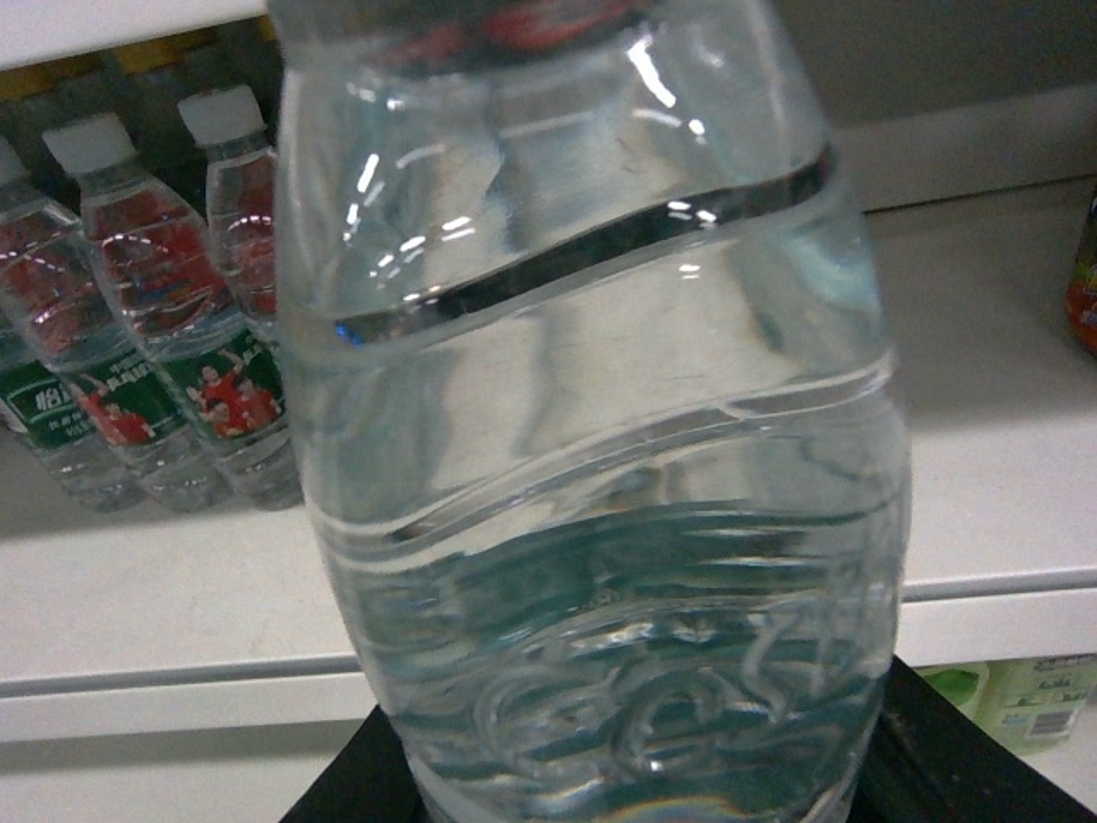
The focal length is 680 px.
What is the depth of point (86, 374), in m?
0.362
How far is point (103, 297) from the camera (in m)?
0.349
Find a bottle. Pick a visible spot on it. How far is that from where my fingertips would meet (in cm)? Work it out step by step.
Where the fingertips would meet: pixel (617, 579), depth ≈ 10.1 cm
Bottle: pixel (165, 292), depth ≈ 33.2 cm
Forward = object depth - fingertip depth = 33.2 - 10.1 = 23.1 cm
Right of the fingertips ≈ -20.1 cm
Down from the fingertips ≈ -8.8 cm
Straight-line distance = √(forward² + right² + down²) = √(23.1² + (-20.1)² + (-8.8)²) = 31.9 cm
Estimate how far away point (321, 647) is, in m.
0.334
